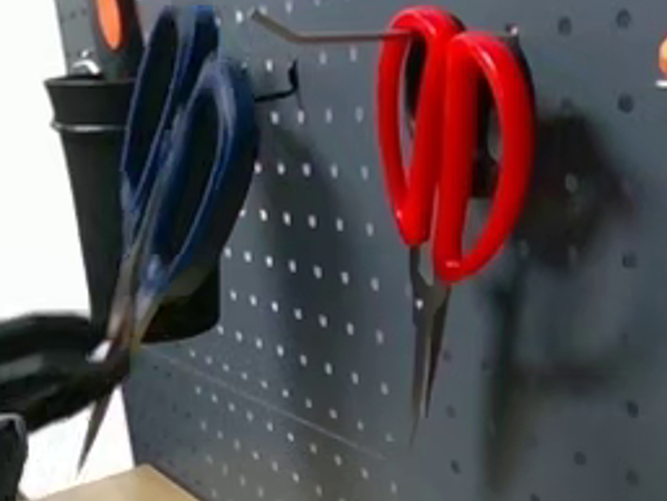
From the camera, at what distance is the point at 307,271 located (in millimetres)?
519

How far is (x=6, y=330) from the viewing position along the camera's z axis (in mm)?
327

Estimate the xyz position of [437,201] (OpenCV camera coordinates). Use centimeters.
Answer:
(3.4, -1.5, 34.0)

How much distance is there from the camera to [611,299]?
34.1cm

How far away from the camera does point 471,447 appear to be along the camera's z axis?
17.05 inches

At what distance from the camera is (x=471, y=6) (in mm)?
376

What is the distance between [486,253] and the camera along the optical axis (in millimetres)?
333

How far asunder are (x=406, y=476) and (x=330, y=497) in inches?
3.43

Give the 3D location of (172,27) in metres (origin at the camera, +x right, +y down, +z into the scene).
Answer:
(-0.063, -0.086, 0.410)

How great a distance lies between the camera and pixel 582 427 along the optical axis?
0.367 meters

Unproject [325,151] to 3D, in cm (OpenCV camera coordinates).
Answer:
(-0.4, -4.4, 47.6)

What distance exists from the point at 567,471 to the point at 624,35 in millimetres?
158

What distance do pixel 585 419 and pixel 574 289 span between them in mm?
49

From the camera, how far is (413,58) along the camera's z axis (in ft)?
1.147

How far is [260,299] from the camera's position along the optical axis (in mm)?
573

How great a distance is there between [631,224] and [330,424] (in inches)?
10.01

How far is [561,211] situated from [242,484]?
372 millimetres
